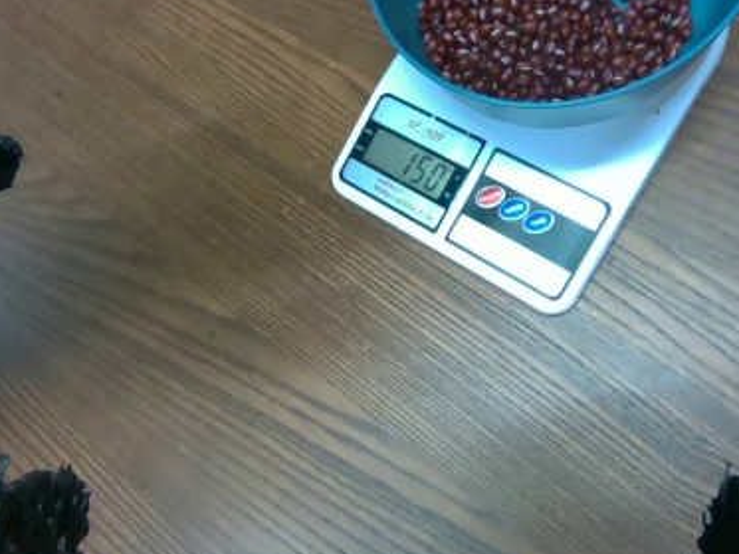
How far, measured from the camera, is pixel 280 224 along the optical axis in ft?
1.285

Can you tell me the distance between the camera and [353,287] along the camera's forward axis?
1.210ft

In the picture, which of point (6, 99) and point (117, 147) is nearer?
point (117, 147)

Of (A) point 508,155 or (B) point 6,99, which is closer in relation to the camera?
(A) point 508,155

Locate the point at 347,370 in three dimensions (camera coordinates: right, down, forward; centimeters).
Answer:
(-1.1, 5.2, 36.1)

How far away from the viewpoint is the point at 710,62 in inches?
12.04

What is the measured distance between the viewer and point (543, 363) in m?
0.327

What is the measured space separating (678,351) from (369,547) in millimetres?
188

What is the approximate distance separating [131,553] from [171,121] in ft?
0.887

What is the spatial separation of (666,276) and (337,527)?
217 mm

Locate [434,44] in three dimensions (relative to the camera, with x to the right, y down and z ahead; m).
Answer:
(0.032, -0.114, 0.312)

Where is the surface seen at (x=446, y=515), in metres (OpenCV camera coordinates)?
(0.040, 0.123, 0.330)

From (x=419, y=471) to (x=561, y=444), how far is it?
0.075 m

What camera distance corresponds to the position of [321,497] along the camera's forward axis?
35.3 centimetres

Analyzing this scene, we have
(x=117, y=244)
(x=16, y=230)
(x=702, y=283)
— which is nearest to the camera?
(x=702, y=283)

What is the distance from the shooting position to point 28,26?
19.38 inches

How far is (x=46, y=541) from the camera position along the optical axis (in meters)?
0.089

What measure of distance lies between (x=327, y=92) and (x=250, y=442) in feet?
0.705

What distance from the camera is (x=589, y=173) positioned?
0.315 meters

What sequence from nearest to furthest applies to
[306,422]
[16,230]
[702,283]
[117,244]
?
[702,283], [306,422], [117,244], [16,230]

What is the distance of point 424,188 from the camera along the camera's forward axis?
34.9 cm

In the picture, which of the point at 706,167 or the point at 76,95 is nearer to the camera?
the point at 706,167

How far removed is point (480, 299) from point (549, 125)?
4.06 inches
